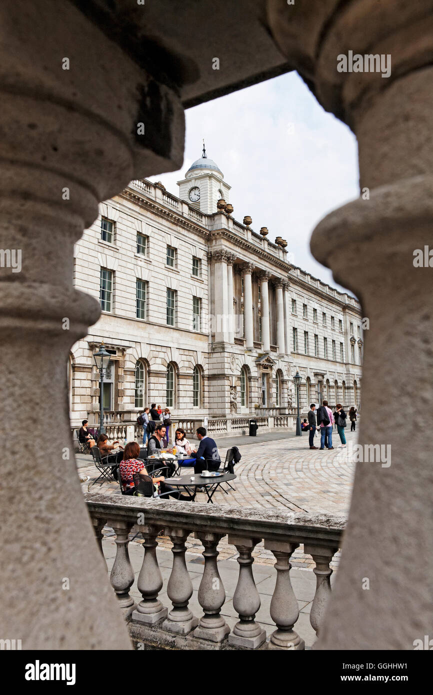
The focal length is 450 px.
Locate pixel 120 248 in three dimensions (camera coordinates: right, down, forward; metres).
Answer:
(-5.24, -5.37, 24.30)

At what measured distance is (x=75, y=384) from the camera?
2038 centimetres

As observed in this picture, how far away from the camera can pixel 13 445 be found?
43.2 inches

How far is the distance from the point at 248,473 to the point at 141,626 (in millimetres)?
9977

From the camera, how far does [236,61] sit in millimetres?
1649

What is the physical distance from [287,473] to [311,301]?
37.8 metres

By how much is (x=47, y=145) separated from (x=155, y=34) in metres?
0.61

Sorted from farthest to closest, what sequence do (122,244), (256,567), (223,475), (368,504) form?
1. (122,244)
2. (223,475)
3. (256,567)
4. (368,504)

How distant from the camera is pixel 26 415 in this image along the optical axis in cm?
112

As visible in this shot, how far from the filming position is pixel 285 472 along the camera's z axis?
1267 cm

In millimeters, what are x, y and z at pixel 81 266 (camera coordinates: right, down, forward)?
(-6541, -3905, 21594)

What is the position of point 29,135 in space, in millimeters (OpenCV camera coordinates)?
(-487, -552, 1161)

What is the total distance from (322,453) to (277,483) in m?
7.20

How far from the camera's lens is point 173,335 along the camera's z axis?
28031 mm

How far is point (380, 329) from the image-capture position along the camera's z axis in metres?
0.77

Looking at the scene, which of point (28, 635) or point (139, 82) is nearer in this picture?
point (28, 635)

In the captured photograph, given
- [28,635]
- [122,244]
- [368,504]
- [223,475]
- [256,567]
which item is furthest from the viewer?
[122,244]

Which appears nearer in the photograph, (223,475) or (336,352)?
(223,475)

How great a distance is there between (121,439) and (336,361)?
39749 mm

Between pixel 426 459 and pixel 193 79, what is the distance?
1.59 meters

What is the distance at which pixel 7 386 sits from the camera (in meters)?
1.11

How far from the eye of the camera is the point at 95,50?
1327 mm

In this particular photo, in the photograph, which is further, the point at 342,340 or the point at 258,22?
the point at 342,340
